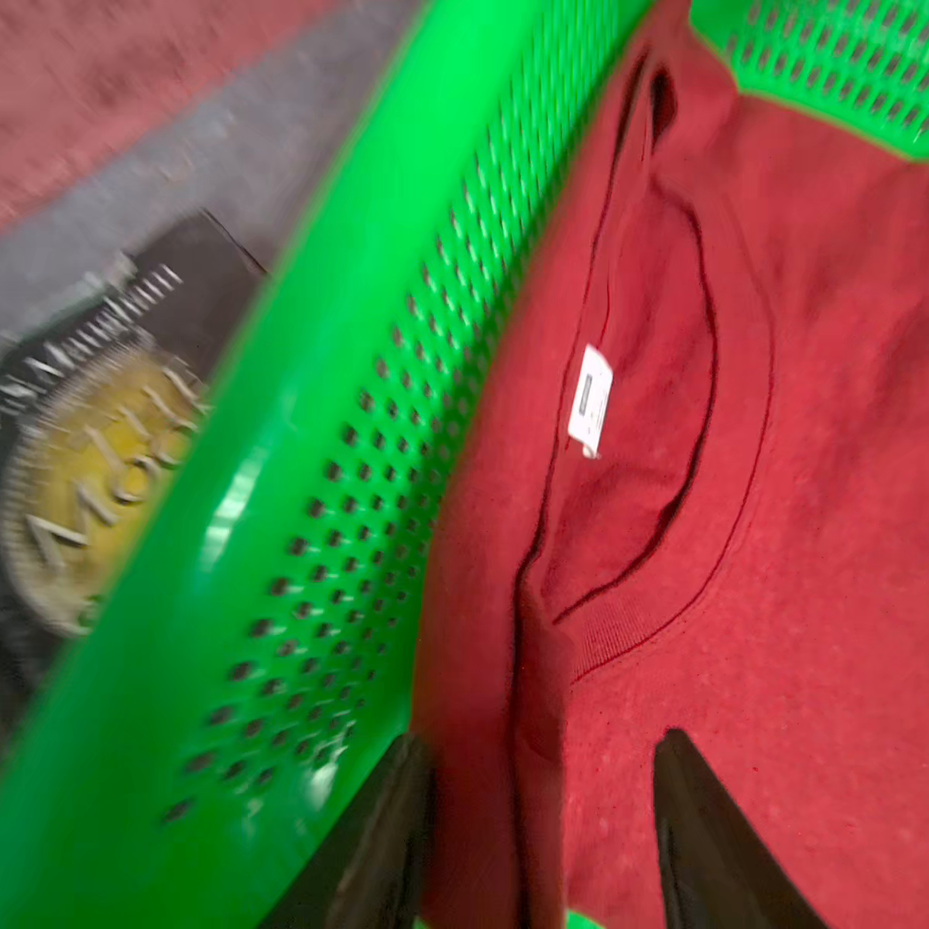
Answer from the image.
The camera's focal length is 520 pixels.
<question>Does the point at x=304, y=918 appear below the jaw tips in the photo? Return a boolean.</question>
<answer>True.</answer>
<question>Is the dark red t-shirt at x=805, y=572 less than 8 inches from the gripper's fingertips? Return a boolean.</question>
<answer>True</answer>
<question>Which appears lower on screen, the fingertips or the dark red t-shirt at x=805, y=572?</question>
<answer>The fingertips.</answer>
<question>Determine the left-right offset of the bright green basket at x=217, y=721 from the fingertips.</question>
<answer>Left 0.058 metres.</answer>
